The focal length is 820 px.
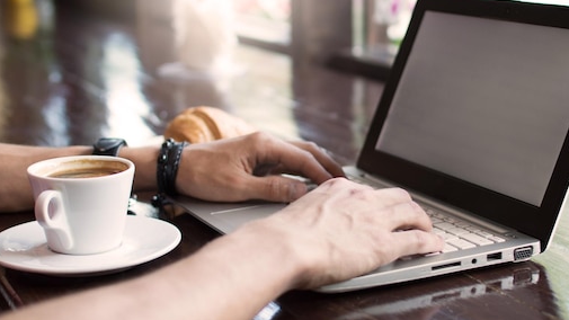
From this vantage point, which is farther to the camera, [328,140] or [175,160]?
[328,140]

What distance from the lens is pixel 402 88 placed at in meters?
1.01

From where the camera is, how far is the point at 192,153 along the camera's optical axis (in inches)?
36.9

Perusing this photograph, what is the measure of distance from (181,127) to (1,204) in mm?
267

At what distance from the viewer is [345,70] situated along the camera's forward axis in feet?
7.03

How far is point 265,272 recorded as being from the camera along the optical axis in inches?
24.5

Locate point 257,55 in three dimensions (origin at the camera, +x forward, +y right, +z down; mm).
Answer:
(2373, -78, -300)

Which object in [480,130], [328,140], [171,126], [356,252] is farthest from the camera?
[328,140]

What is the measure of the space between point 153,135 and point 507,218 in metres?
0.71

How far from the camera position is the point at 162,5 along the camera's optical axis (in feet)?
10.5

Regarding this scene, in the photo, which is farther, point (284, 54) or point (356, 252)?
point (284, 54)

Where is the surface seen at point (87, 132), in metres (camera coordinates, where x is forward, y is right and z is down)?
(1.41, -0.34, -0.05)

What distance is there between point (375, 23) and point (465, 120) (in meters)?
1.36

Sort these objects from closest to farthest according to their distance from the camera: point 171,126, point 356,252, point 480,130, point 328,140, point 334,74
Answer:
point 356,252
point 480,130
point 171,126
point 328,140
point 334,74

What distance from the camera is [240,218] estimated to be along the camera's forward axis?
2.81 feet

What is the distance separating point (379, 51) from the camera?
85.3 inches

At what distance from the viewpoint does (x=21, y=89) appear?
1867mm

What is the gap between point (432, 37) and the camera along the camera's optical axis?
99 cm

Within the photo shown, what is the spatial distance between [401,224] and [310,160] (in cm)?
22

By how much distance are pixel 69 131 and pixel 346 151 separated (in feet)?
1.66

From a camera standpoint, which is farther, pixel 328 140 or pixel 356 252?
pixel 328 140

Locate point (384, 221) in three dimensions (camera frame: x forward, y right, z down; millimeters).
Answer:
(728, 89, 55)

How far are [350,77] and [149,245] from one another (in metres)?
1.36
